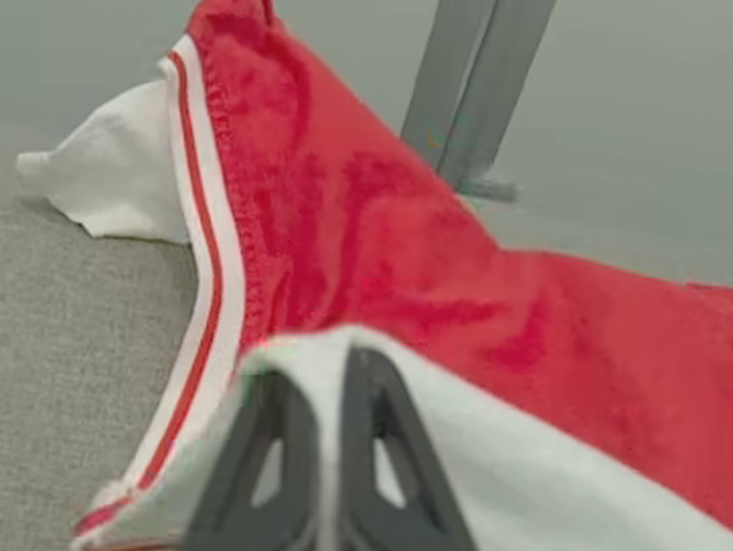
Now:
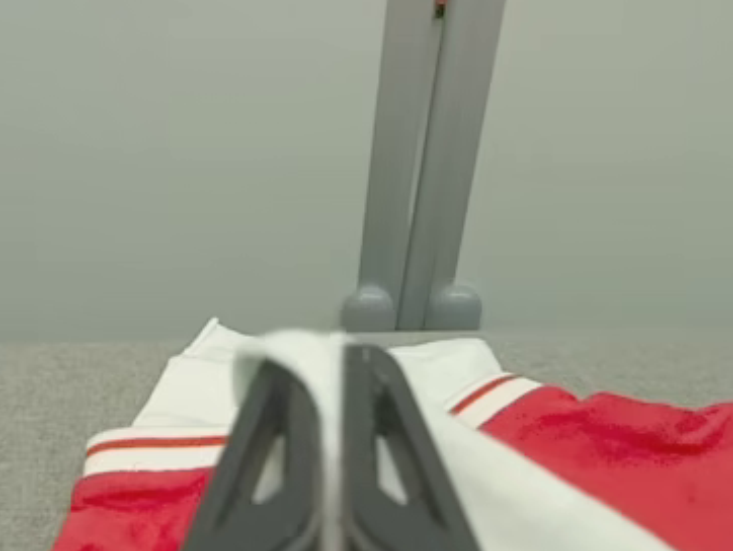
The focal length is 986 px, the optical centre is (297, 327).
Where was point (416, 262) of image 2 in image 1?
[460, 132]
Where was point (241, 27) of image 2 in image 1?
out of view
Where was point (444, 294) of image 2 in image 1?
[481, 175]
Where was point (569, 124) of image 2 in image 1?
[642, 23]
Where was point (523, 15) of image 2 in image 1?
out of view
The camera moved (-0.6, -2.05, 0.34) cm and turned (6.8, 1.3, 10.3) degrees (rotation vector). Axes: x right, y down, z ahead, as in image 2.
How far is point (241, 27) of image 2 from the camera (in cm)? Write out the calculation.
In image 1: out of view, so can't triangulate
Depth ≈ 62.4 cm
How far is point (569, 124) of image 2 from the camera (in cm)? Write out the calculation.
In image 1: (642, 23)
Lens distortion: small
With the camera's turn undone = (642, 23) rotated by (-6.8, -1.3, -10.3) degrees = (560, 96)
Parallax in y = 96 − 124 = -28 px
Pixels from centre = 96 − 327 = -231 px
Depth = (focal length × move down − pixels from centre × move ahead) / parallax = (986 × (-2.05) − (-231) × 0.34) / (-28) = (-2021.3 − (-78.54)) / (-28) = -1942.76 / (-28) = 69.4 cm
